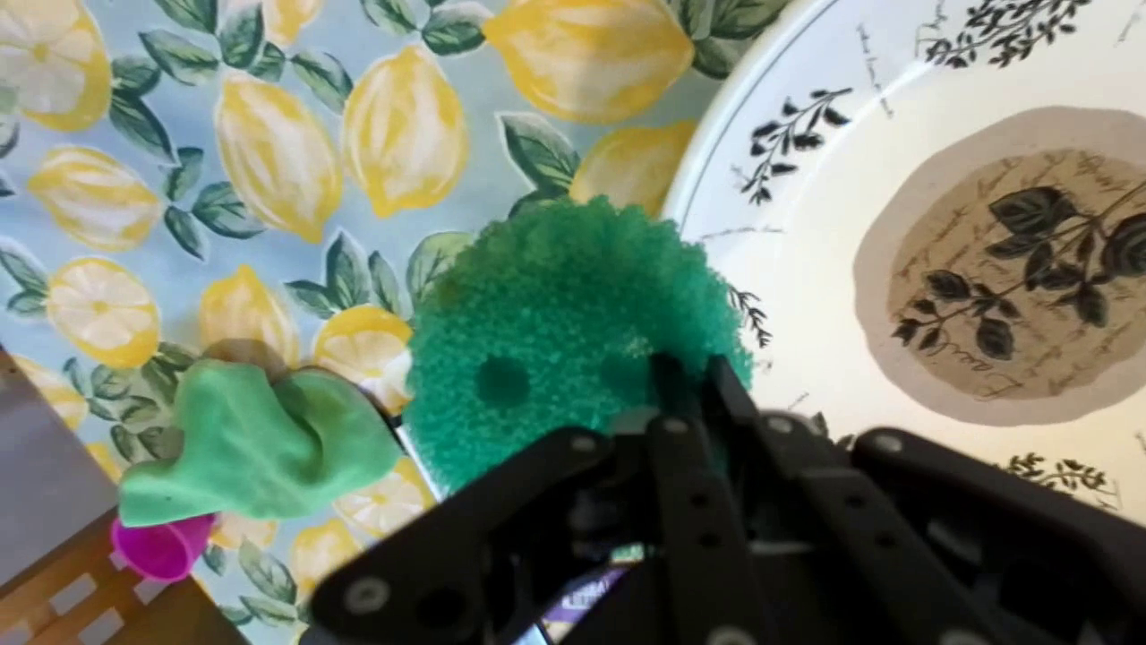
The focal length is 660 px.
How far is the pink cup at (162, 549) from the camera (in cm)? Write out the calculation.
Real span ≈ 6.5 cm
Endpoints: (114, 551), (203, 549)
Span in pixels = √((203 - 114)² + (551 - 549)²) = 89 px
Depth = focal length · real span / span in pixels = 660 · 6.5 / 89 = 48.2 cm
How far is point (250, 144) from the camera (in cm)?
35.7
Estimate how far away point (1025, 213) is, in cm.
29.2
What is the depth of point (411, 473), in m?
0.421
